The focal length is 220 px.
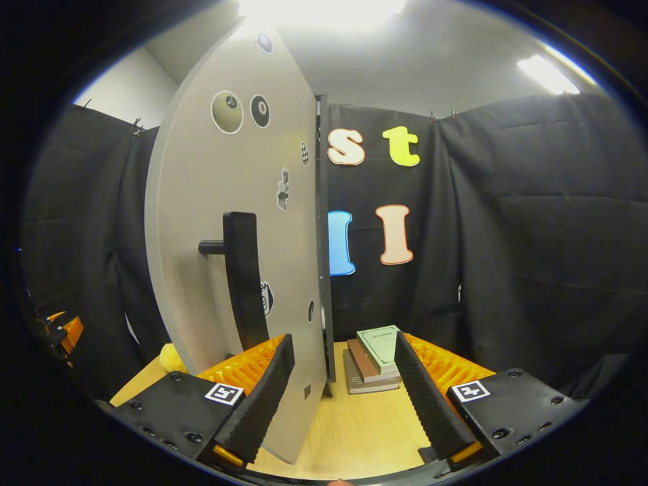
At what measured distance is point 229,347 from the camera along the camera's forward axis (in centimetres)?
16.0

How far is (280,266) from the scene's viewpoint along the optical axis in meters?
0.278

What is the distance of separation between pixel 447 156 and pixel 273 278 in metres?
1.177

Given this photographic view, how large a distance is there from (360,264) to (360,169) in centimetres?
51.0

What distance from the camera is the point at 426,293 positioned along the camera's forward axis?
99.6 centimetres

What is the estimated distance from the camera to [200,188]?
14.4cm

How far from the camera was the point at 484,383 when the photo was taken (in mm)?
57

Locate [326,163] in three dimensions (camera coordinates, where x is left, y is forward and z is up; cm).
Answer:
(-0.3, 42.8, 19.0)

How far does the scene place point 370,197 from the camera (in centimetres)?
96.5

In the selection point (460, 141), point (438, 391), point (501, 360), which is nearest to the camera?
point (438, 391)

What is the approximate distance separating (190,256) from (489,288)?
1.054 m

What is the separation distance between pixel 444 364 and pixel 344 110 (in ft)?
4.198

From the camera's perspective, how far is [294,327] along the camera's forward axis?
0.309m

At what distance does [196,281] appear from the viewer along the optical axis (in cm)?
14.0

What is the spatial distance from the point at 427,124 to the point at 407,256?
3.021ft

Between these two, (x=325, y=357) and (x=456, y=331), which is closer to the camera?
(x=325, y=357)

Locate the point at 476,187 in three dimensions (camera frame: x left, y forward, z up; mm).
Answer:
(-721, 815, 308)

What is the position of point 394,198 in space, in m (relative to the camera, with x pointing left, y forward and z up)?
(-0.338, 0.983, 0.245)

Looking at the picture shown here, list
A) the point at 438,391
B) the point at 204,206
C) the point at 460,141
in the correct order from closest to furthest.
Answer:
the point at 438,391 < the point at 204,206 < the point at 460,141

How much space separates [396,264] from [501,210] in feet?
1.929

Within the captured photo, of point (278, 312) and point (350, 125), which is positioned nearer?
point (278, 312)

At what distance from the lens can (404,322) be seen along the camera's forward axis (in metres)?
0.997

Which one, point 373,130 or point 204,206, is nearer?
point 204,206
